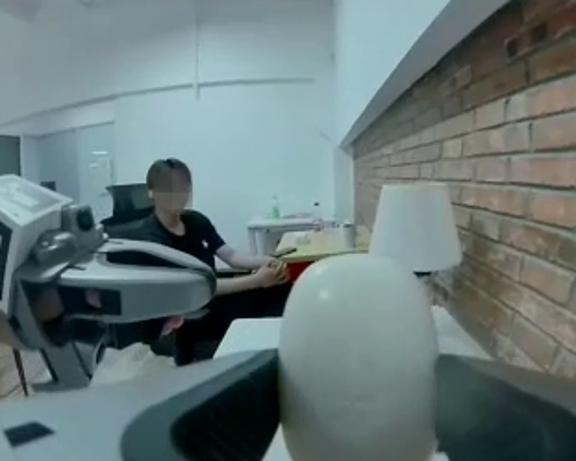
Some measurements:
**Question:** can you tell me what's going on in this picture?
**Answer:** a gripper is holding a smooth, white, rounded object in a room where someone in a dark t-shirt sits near some tables.

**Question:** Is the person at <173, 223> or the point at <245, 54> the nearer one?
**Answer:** The person at <173, 223>

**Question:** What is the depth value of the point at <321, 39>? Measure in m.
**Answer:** 2.25 m

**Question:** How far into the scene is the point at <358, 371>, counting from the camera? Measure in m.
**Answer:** 0.08 m

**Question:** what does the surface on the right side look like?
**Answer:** it has rows of reddish-brown bricks with pale mortar lines.

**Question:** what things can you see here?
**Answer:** white rounded object, gripper, robot arm, person, lamp, tables, brick wall

